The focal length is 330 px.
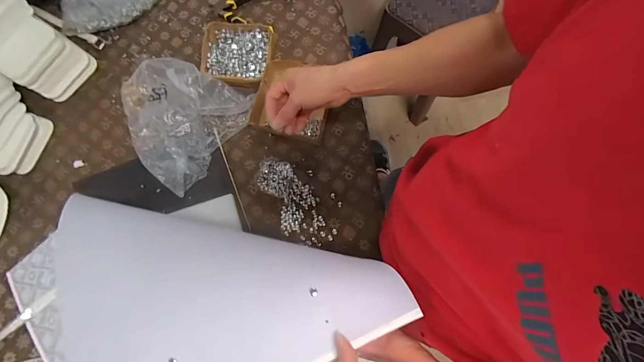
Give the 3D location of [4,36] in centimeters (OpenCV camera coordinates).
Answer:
(-61.6, -27.9, 63.4)

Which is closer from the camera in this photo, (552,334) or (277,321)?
(552,334)

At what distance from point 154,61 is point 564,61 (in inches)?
26.22

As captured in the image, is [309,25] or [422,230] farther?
[309,25]

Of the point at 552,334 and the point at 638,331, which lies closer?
the point at 638,331

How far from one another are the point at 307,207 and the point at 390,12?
0.745 meters

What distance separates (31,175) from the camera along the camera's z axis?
2.130 ft

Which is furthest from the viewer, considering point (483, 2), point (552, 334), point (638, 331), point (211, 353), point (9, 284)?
point (483, 2)

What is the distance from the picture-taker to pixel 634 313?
0.160 meters

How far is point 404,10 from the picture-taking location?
1.019 metres

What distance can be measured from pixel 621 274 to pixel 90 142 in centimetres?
80.4

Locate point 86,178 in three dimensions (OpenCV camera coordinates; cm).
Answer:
(-46.2, -0.4, 64.0)

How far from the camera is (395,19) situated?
3.403 ft

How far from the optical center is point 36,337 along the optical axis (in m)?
0.565

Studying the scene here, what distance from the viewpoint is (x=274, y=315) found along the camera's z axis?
38.1 cm

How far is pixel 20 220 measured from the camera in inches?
24.57

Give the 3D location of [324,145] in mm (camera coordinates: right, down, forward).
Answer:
(6, -70, 647)

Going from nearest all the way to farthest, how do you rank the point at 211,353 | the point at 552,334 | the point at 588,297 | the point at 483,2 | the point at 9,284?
the point at 588,297
the point at 552,334
the point at 211,353
the point at 9,284
the point at 483,2

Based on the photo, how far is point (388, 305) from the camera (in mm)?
369

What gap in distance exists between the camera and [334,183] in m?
0.636

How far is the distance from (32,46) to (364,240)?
2.468 ft

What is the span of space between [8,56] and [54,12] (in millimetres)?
156

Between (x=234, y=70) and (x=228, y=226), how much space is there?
0.322m
